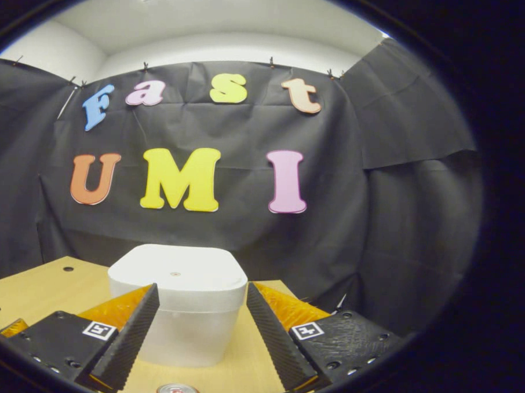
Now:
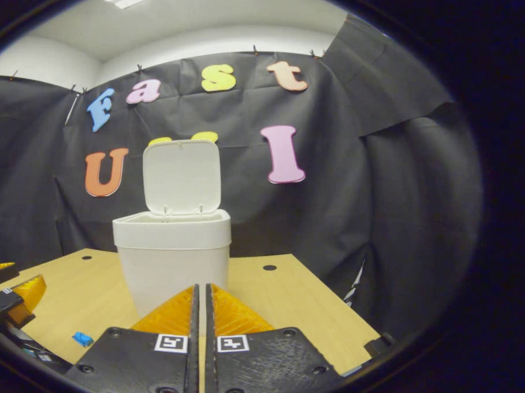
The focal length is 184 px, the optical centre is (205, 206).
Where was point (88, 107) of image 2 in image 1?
[84, 103]
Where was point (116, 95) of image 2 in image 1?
[115, 93]
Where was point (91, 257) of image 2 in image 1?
[73, 269]
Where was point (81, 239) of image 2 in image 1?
[62, 246]
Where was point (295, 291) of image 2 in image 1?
hidden
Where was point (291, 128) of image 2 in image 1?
[299, 155]
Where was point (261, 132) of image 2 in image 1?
[267, 155]
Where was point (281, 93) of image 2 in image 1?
[293, 114]
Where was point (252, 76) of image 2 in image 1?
[264, 90]
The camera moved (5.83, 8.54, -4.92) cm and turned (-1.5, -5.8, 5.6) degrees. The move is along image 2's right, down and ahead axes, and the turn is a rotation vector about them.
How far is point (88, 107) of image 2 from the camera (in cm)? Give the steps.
Match in image 1: (84, 103)
Lens distortion: too large to triangulate
Depth by eye: about 93.7 cm
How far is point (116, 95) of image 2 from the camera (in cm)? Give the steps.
Match in image 1: (115, 93)
Lens distortion: too large to triangulate
Depth by eye: about 91.1 cm
